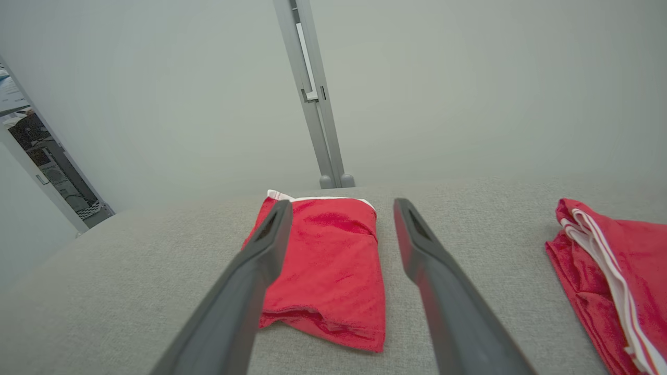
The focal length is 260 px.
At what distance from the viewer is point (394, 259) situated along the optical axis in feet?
0.967

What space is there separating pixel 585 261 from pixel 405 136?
0.512 metres

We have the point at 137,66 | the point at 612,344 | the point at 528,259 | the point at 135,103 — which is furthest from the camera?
the point at 135,103

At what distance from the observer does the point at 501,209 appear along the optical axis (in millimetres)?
336

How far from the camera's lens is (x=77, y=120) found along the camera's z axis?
0.879 m

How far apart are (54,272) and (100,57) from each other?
0.648 meters

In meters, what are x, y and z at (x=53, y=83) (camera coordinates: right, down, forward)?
(-0.930, -0.348, 0.816)

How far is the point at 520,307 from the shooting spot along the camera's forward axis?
22.2 centimetres

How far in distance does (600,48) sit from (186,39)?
967 millimetres

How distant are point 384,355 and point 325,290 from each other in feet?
0.236

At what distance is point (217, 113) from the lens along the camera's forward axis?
76.6cm

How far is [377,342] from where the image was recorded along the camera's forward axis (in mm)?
207

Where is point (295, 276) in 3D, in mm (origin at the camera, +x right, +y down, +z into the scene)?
(-36, 90, 259)

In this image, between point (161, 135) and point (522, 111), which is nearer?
point (522, 111)

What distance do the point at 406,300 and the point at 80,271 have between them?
51.9 cm

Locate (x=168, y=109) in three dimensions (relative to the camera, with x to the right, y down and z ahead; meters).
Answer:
(-0.504, -0.239, 0.791)

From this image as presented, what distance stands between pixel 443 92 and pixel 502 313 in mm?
534

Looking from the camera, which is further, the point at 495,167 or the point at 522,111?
the point at 495,167

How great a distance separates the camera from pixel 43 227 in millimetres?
751

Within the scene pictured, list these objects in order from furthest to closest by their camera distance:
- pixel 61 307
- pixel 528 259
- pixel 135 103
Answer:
pixel 135 103
pixel 61 307
pixel 528 259

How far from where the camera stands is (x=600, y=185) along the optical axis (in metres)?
0.349

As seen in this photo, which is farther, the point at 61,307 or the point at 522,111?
the point at 522,111

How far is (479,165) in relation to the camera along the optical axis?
27.44 inches
